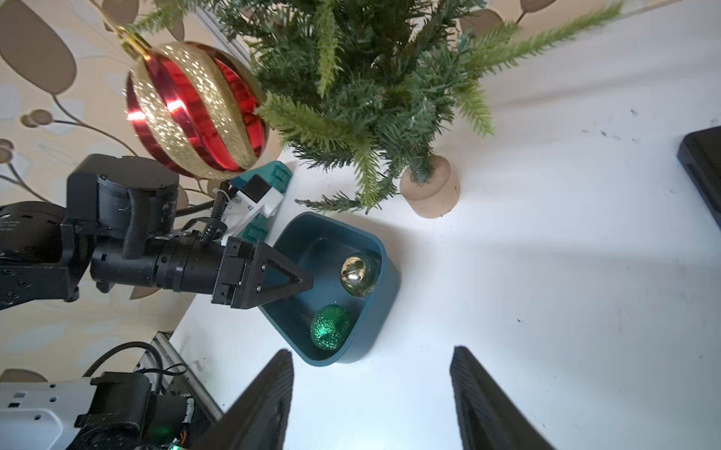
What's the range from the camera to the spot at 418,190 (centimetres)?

Roughly 35.0 centimetres

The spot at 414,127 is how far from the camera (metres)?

Roughly 0.183 metres

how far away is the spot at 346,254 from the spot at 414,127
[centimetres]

Roughly 28.5 centimetres

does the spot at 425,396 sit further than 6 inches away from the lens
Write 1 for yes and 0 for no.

1

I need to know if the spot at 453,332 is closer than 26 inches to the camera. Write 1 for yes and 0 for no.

1

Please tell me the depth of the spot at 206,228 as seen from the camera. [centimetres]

Roughly 29.0 centimetres

